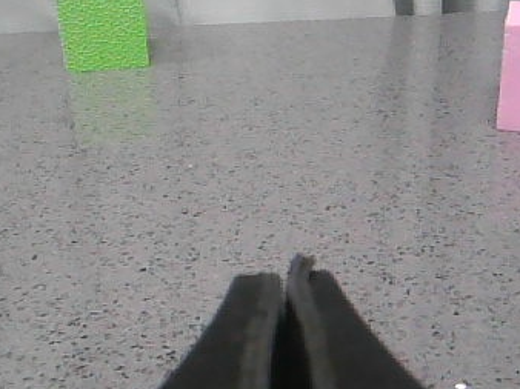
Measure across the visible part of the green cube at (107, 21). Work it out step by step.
Real span ≈ 6.2 cm
Opposite edges: (58, 25), (146, 18)
Span in pixels = √((146 − 58)² + (25 − 18)²) = 88 px
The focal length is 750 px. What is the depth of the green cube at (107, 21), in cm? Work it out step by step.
Depth = focal length × real span ÷ span in pixels = 750 × 6.2 ÷ 88 = 52.8 cm
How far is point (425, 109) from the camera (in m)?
0.456
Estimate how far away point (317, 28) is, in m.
0.658
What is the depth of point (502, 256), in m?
0.299
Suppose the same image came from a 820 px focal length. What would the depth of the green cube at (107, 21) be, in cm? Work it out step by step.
Depth = focal length × real span ÷ span in pixels = 820 × 6.2 ÷ 88 = 57.8 cm
